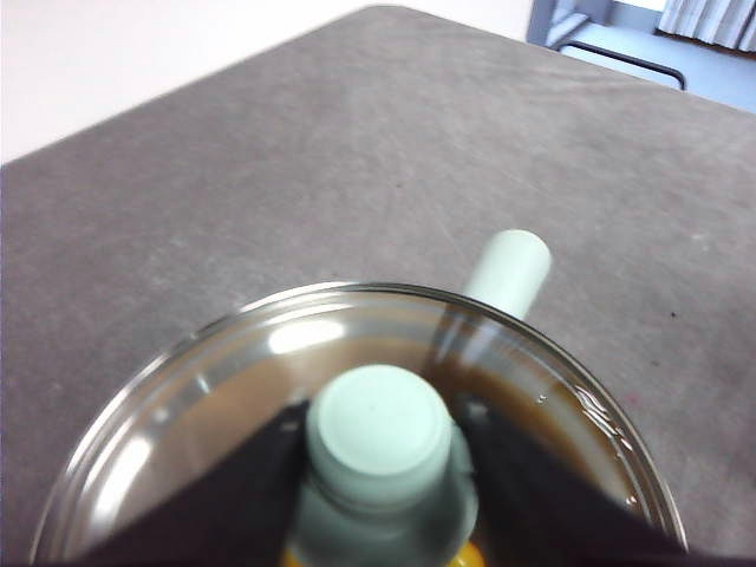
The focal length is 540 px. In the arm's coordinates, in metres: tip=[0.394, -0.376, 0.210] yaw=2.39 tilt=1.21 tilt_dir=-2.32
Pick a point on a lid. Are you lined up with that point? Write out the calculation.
Lid: pixel (206, 395)
Going straight down, the gripper lands at: (391, 413)
Error right in the picture ≈ -0.059 m
Error up in the picture ≈ 0.032 m
Picture right, in the arm's axes = (cos(yaw), sin(yaw)) = (cos(2.39), sin(2.39)) = (-0.731, 0.683)
Picture up, in the arm's axes = (-sin(yaw), cos(yaw)) = (-0.683, -0.731)
Move = error right · picture right + error up · picture up = -0.059 · (-0.731, 0.683) + 0.032 · (-0.683, -0.731) = (0.021, -0.064) m
Goal = tip + move = (0.394, -0.376) + (0.021, -0.064) = (0.415, -0.440) m
Distance to move = √(0.021² + (-0.064)²) = 0.067 m
Lined up (within 0.02 m)? 0.067 ≥ 0.02, so no
